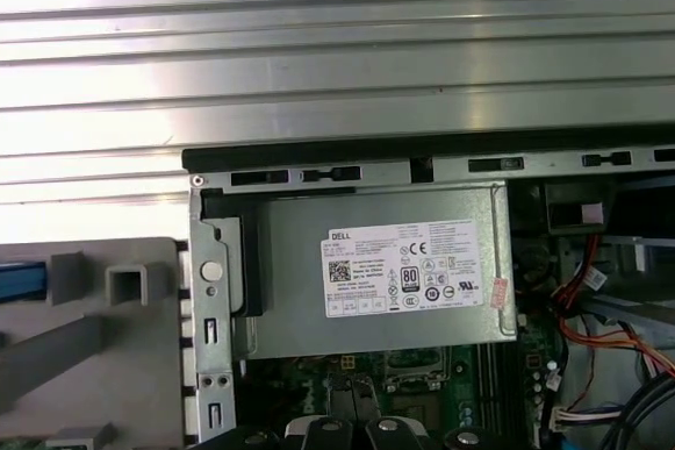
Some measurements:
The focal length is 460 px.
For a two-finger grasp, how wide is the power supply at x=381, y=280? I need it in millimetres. roughly 77 millimetres
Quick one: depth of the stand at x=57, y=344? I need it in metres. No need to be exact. roughly 0.30 metres
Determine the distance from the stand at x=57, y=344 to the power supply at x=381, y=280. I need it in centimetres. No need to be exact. roughly 23 centimetres
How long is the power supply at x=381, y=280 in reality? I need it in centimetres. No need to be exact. roughly 12 centimetres
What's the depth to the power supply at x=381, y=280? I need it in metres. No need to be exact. roughly 0.22 metres
